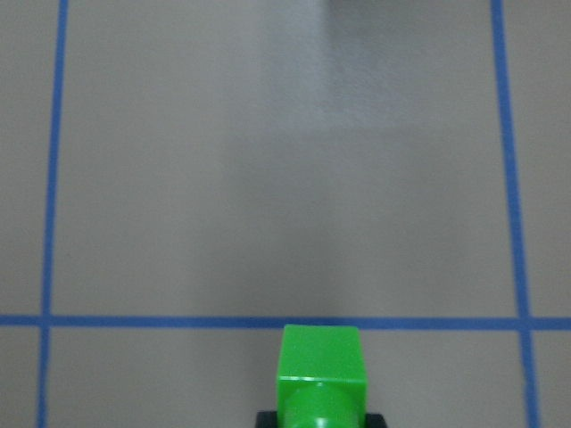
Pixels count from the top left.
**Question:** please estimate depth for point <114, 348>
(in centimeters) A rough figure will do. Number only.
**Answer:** 36

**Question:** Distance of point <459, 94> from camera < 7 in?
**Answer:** No.

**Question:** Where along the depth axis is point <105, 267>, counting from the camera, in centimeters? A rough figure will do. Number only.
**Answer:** 37

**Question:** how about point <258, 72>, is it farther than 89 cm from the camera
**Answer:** No.

